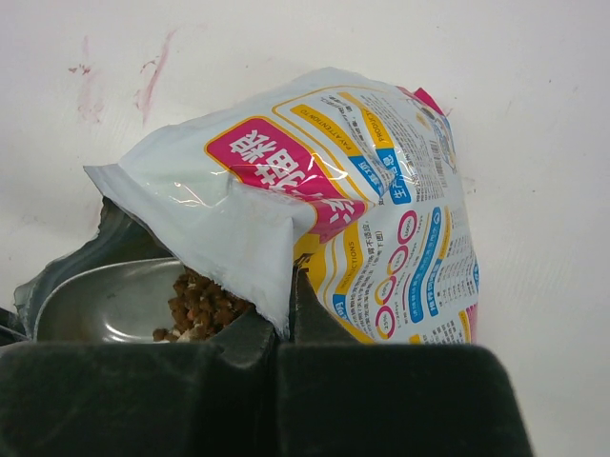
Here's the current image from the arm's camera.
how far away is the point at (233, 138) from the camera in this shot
Close to 0.159 meters.
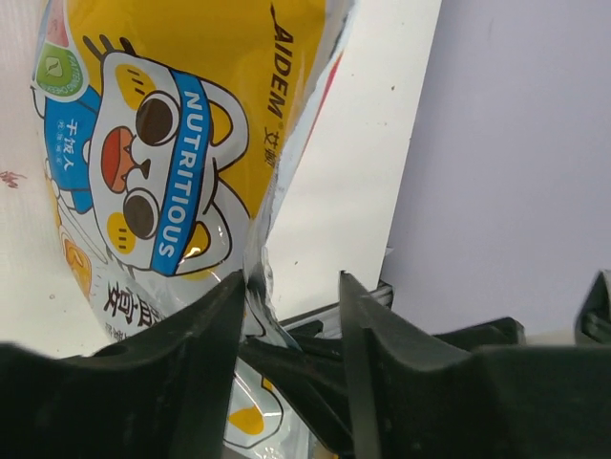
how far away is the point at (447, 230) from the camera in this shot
Close to 0.673 meters.
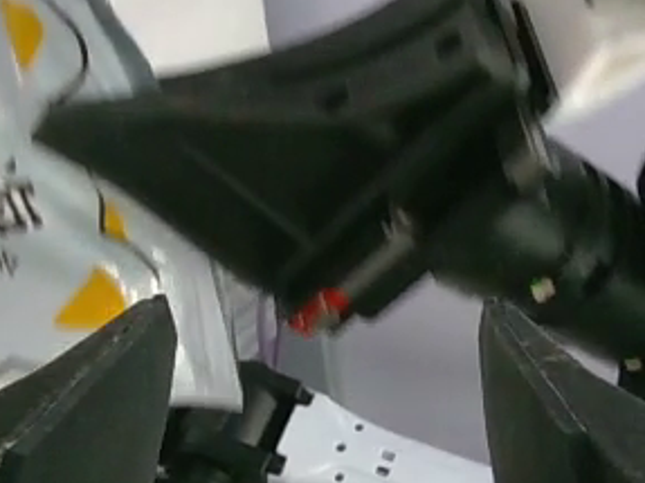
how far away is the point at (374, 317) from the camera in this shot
Close to 0.249 meters.
